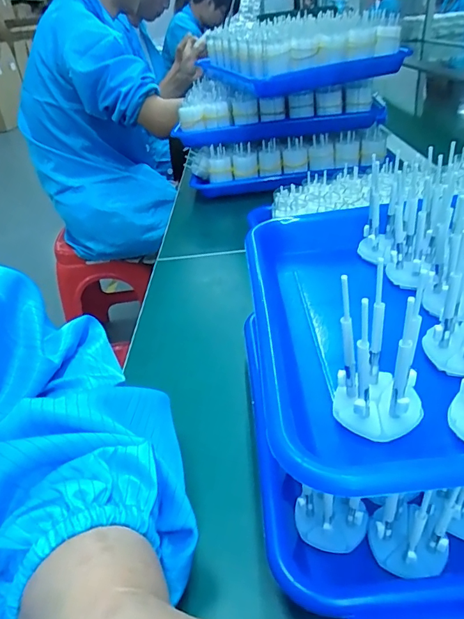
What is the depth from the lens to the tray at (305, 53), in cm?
70.9
